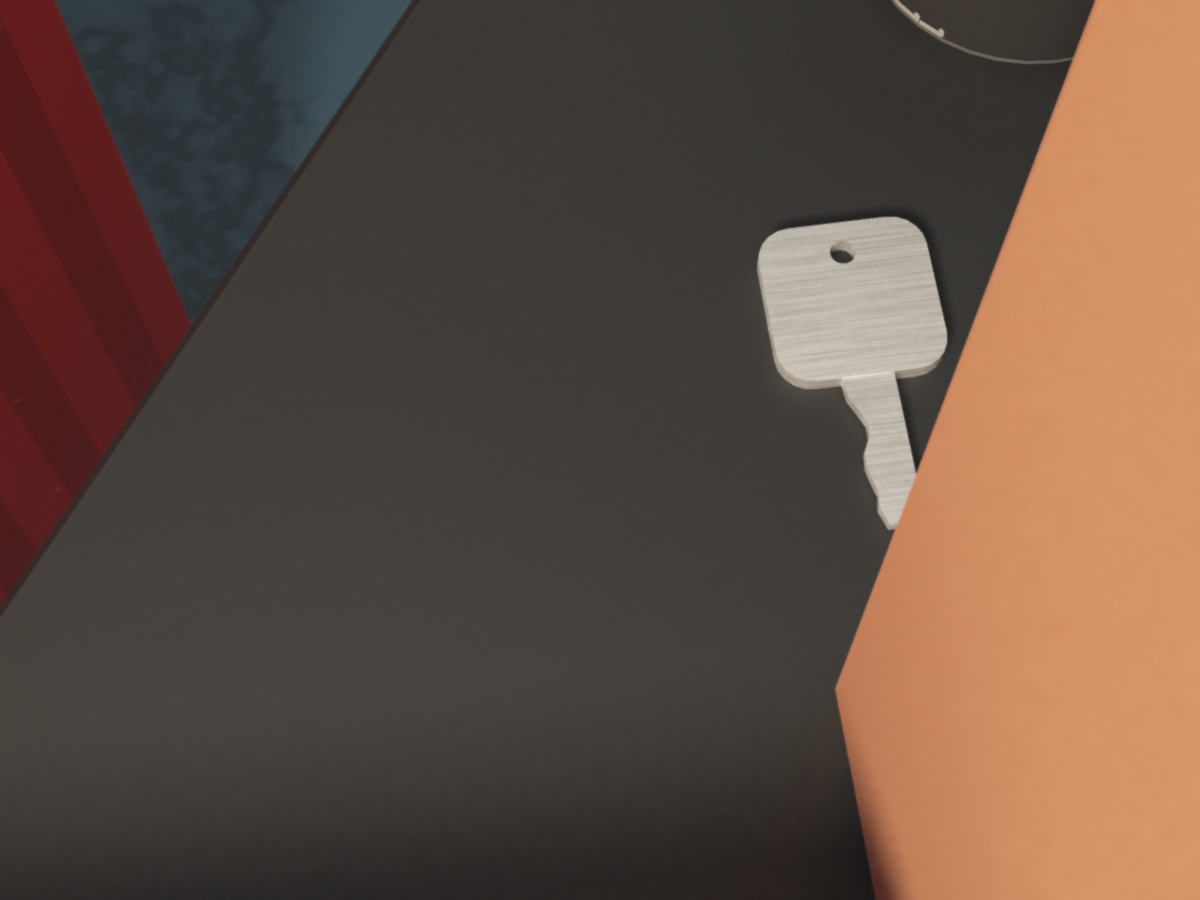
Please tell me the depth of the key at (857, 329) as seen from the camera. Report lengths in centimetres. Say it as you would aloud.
Thirty-one centimetres.
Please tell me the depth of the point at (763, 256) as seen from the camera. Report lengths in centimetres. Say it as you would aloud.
Thirty-one centimetres.
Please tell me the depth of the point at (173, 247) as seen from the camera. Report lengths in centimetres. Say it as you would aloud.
One hundred twenty-three centimetres.
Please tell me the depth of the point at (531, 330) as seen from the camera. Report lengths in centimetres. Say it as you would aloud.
Thirty-one centimetres.
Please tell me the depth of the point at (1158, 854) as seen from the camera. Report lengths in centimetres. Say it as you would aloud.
Fifteen centimetres.
